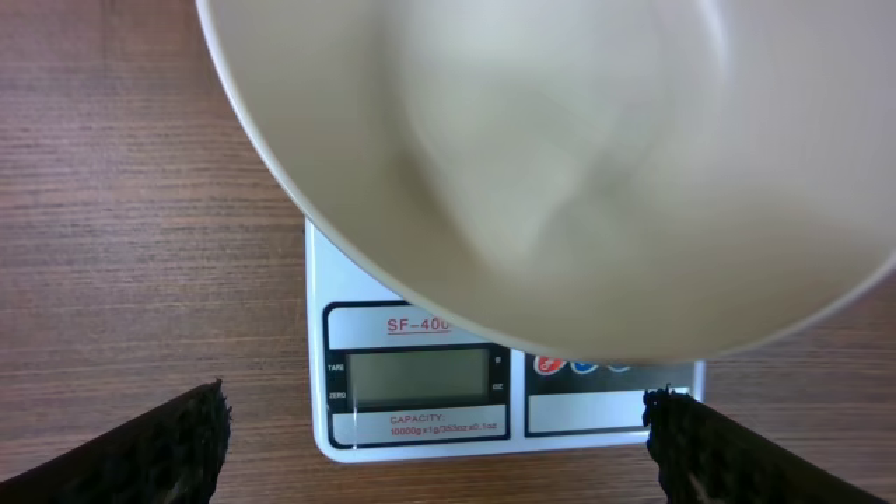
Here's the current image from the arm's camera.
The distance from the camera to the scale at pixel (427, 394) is 6.6 in.
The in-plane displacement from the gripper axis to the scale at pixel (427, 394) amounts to 0.3 in to the left and 1.9 in down.
